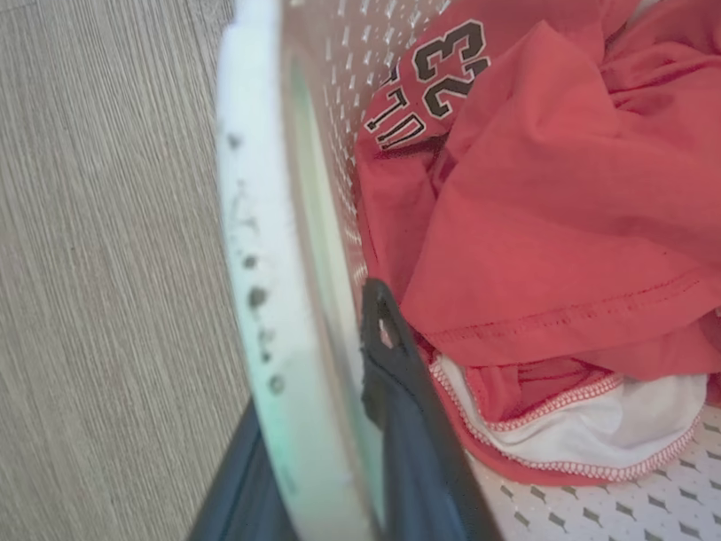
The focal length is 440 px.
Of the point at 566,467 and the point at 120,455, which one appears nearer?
the point at 566,467

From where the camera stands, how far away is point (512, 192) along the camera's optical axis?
5.34 inches

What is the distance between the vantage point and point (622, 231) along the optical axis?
0.138 m

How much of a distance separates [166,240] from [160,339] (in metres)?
0.054

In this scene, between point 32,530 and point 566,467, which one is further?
point 32,530

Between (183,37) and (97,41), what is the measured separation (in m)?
0.045

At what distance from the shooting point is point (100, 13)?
0.215 m

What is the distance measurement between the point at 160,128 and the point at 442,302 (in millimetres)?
176

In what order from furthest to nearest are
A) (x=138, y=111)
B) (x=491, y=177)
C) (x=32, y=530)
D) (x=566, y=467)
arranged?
(x=32, y=530)
(x=138, y=111)
(x=566, y=467)
(x=491, y=177)

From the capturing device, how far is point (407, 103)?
16.5 cm

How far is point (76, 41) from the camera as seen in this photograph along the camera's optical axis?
0.216 m

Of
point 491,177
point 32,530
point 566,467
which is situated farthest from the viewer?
point 32,530

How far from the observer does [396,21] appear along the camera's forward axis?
5.74 inches

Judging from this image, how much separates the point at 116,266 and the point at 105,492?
5.02 inches

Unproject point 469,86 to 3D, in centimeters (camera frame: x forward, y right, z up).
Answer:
(16.1, 4.2, 7.1)

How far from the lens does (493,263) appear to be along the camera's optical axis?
146mm

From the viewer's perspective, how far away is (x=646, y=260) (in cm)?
14.1

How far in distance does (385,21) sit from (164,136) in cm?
14.1

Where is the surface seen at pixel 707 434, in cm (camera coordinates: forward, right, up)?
(18.2, 14.4, -6.8)

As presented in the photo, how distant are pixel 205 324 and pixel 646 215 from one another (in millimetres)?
207

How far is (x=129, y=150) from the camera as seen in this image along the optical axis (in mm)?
224

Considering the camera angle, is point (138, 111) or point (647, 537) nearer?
point (647, 537)

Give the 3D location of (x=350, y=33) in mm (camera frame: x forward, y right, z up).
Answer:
(128, -3, 73)
